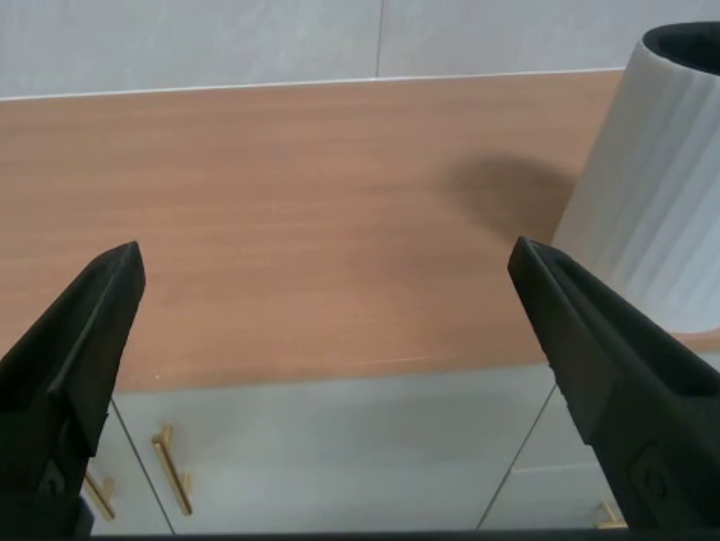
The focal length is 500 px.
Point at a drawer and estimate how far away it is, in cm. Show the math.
Position in the image: (353, 455)
Endpoints: (148, 471), (519, 446)
Size in the image = √((519 - 148)² + (471 - 446)²) = 372 px
Actual size ≈ 39.8 cm
Depth = focal length × actual size / size in the image = 500 × 39.8 / 372 = 53.5 cm
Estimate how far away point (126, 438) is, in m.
0.44
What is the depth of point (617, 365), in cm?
8.8
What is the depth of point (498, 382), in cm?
43.9
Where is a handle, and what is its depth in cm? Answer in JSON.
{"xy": [164, 438], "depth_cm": 43.9}
